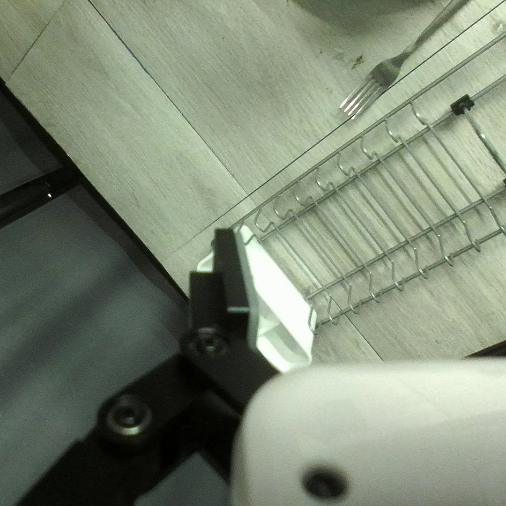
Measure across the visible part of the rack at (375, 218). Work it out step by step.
Physical size: about 16.5 cm
Opposite edges: (398, 105), (491, 238)
Apparent size = sqrt((491 - 398)^2 + (238 - 105)^2) = 162 px
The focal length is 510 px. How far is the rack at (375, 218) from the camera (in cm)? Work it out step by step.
Depth = focal length * physical size / apparent size = 510 * 16.5 / 162 = 51.9 cm
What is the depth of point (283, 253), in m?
0.605
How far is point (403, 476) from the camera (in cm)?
6.5
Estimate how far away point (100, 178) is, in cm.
65.6
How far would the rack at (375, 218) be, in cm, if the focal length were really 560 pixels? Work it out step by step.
Depth = focal length * physical size / apparent size = 560 * 16.5 / 162 = 57.0 cm
